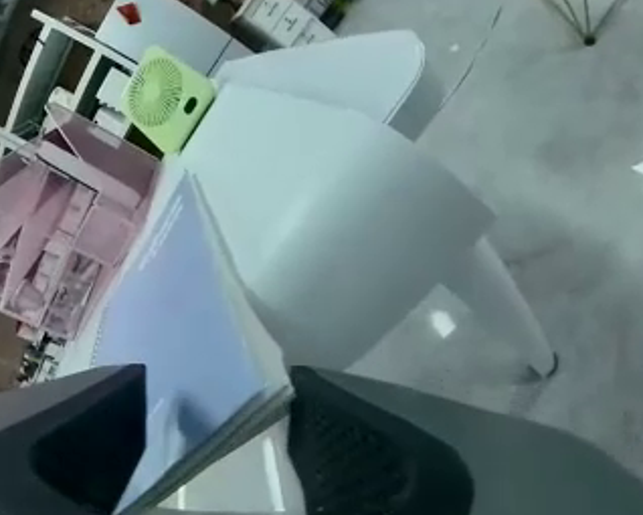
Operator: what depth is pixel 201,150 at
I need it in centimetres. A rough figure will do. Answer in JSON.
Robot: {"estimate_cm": 30}
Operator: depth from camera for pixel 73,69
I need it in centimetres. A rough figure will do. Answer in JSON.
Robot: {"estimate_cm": 171}
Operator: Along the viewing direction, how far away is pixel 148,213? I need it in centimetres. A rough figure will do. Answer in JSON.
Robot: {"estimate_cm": 40}
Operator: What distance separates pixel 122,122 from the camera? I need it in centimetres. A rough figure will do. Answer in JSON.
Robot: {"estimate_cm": 174}
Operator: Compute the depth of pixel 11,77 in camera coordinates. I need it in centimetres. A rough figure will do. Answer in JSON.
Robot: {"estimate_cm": 147}
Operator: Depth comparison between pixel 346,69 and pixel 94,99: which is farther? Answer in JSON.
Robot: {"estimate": "pixel 94,99"}
